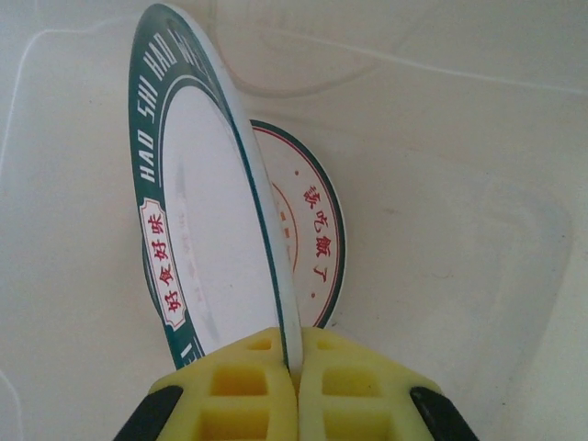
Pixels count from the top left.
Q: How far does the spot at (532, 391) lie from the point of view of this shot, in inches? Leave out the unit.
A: 7.3
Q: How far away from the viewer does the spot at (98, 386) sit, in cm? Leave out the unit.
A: 37.6
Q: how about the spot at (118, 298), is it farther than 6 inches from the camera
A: yes
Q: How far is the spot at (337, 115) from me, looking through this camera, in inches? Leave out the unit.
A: 9.7
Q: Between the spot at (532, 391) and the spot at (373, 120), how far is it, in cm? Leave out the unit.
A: 17.7
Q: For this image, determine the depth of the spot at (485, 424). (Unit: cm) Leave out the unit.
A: 19.7
